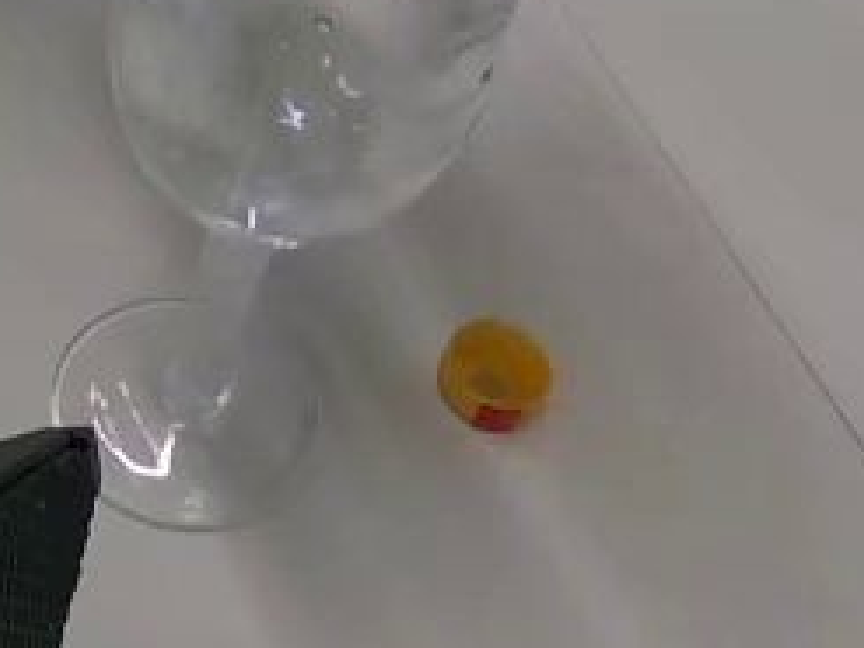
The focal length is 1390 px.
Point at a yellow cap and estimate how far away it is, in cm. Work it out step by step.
Pixel: (494, 373)
Opposite edges: (444, 352), (544, 402)
Apparent size = sqrt((544 - 444)^2 + (402 - 352)^2) = 112 px
True size: about 3.0 cm
Depth = focal length * true size / apparent size = 1390 * 3.0 / 112 = 37.2 cm
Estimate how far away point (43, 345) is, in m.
0.344
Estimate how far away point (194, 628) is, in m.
0.313
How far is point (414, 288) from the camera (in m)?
0.393
